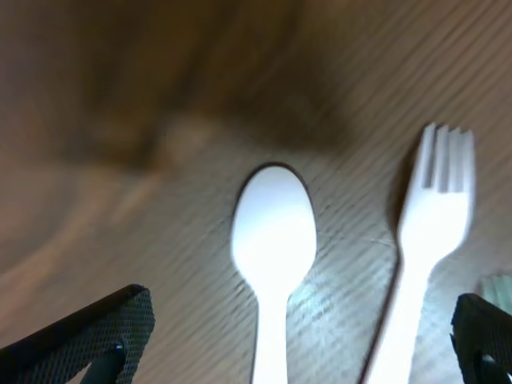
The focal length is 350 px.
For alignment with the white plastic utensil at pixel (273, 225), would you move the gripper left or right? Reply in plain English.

For the white plastic utensil at pixel (273, 225), it's left.

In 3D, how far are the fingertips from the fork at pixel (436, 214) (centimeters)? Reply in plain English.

Close to 7.0 centimeters.

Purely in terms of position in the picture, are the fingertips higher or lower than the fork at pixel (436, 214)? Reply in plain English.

The fingertips are lower in the picture.

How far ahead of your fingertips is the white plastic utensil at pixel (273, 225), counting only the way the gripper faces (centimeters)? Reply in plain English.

The white plastic utensil at pixel (273, 225): 5.0 centimeters.

